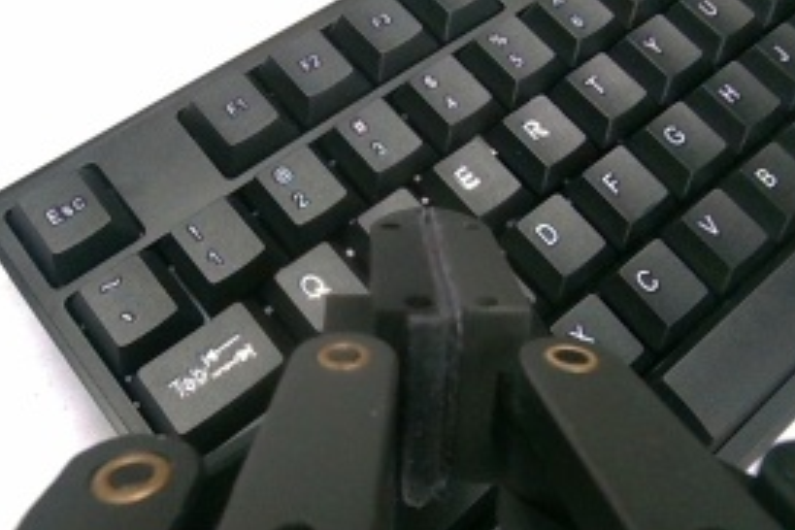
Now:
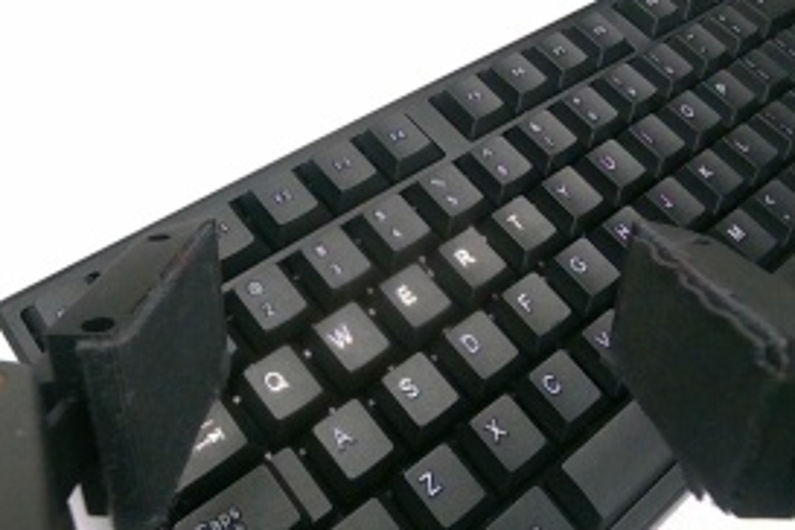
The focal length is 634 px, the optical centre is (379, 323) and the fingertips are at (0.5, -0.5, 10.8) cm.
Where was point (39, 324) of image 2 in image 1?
[28, 230]
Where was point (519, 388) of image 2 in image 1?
[603, 286]
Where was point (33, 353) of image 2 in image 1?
[26, 266]
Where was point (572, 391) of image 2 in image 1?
[672, 288]
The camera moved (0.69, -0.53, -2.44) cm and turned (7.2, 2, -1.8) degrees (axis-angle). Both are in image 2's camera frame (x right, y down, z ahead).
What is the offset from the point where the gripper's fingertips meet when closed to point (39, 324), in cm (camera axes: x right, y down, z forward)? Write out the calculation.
Same point in image 1: (28, 230)
Lens distortion: small
Corrected for the turn = (28, 230) rotated by (-7.2, -2, 1.8) degrees = (5, 298)
Disparity in x = 5 - 39 = -34 px
Pixels from centre = 5 - 379 = -374 px
Depth = (focal length * move right - pixels from centre * move ahead) / disparity = (634 * 0.69 - (-374) * (-2.44)) / (-34) = (437.46 - 912.56) / (-34) = -475.1 / (-34) = 14.0 cm
Right of the camera = (x - centre x) * depth / focal length = (39 - 379) * 14.0 / 634 = -7.5 cm
Down from the camera = (y - centre y) * depth / focal length = (324 - 323) * 14.0 / 634 = 0.0 cm
From the fingertips = (right, down, depth) - fingertips = (-7.5, 0.0, 14.0) - (0.5, -0.5, 10.8) = (-8.0, 0.5, 3.2) cm
Between the fingers? no
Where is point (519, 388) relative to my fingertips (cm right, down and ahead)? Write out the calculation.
Same point in image 1: (603, 286)
Lens distortion: small
Corrected for the turn = (603, 286) rotated by (-7.2, -2, 1.8) degrees = (578, 372)
Disparity in x = 578 - 519 = 59 px
Pixels from centre = 578 - 379 = 199 px
Depth = (focal length * move right - pixels from centre * move ahead) / disparity = (634 * 0.69 - 199 * (-2.44)) / 59 = (437.46 - (-485.56)) / 59 = 923.02 / 59 = 15.6 cm
Right of the camera = (x - centre x) * depth / focal length = (519 - 379) * 15.6 / 634 = 3.4 cm
Down from the camera = (y - centre y) * depth / focal length = (388 - 323) * 15.6 / 634 = 1.6 cm
From the fingertips = (right, down, depth) - fingertips = (3.4, 1.6, 15.6) - (0.5, -0.5, 10.8) = (2.9, 2.1, 4.8) cm
Between the fingers? no
